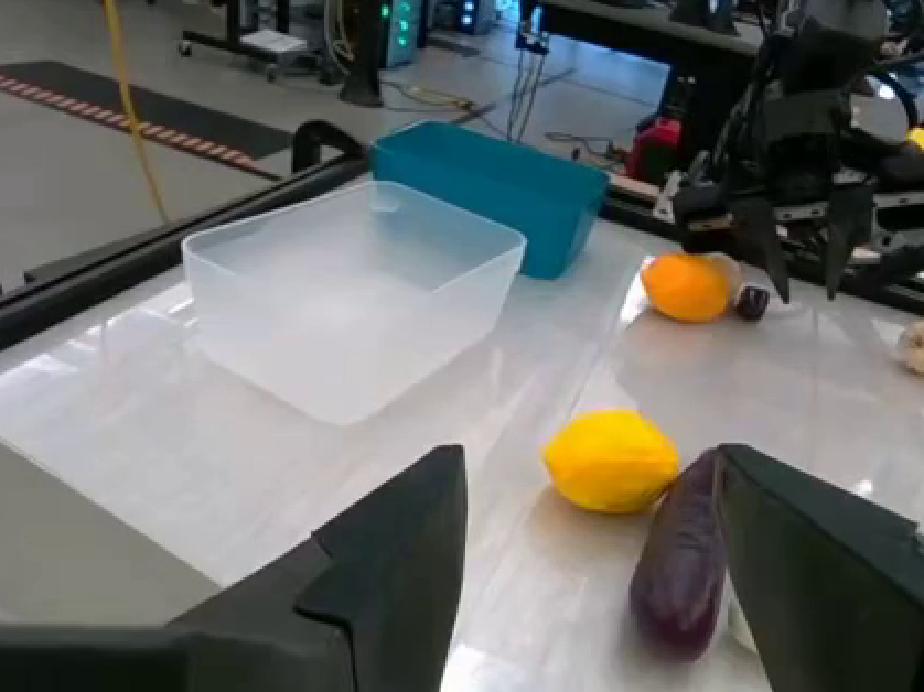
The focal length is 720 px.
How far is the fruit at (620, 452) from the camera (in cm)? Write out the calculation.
True span ≈ 5.8 cm
Opposite edges: (572, 501), (651, 422)
Span in pixels = √((651 - 572)² + (501 - 422)²) = 112 px
Depth = focal length × true span / span in pixels = 720 × 5.8 / 112 = 37.3 cm
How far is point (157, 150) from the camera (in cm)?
282.9
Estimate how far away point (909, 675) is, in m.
0.06
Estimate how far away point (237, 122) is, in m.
3.28
